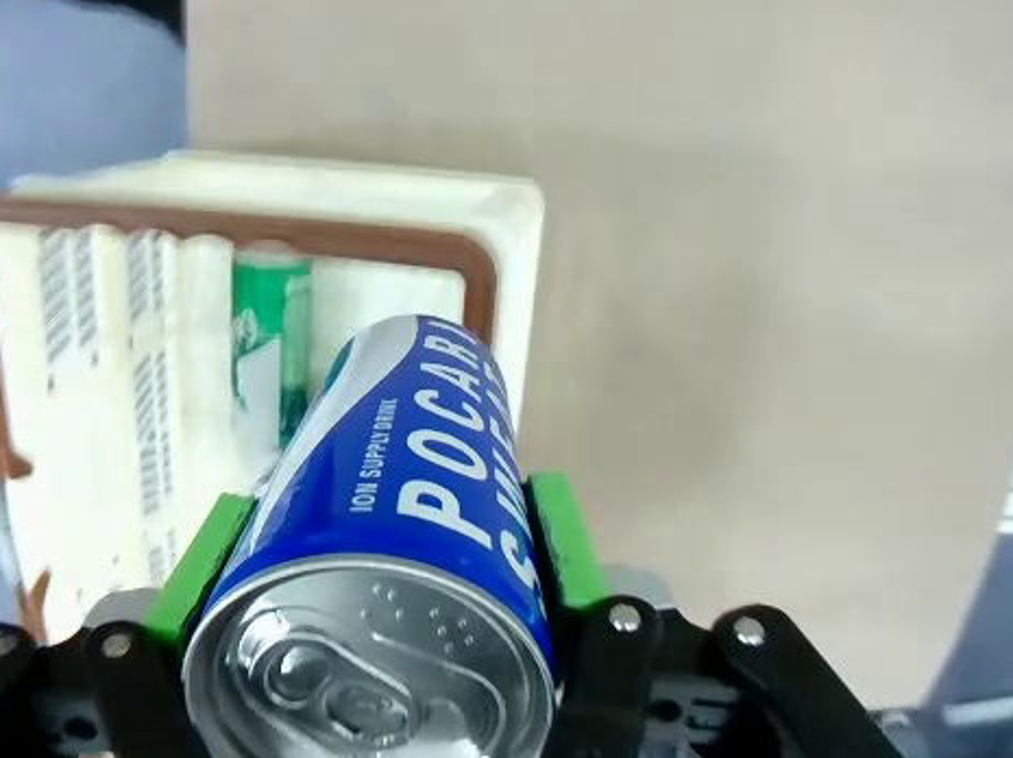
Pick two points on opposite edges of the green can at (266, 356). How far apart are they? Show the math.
Real size ≈ 4.9 cm
Endpoints: (232, 356), (308, 356)
Size in pixels = 308 - 232 = 76 px
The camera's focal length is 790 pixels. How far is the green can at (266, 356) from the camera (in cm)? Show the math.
Distance from the camera = focal length × real size / size in pixels = 790 × 4.9 / 76 = 50.9 cm
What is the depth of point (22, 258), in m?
0.372
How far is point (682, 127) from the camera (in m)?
0.434
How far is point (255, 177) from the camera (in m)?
0.436
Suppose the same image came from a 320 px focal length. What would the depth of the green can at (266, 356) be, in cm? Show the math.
Distance from the camera = focal length × real size / size in pixels = 320 × 4.9 / 76 = 20.6 cm
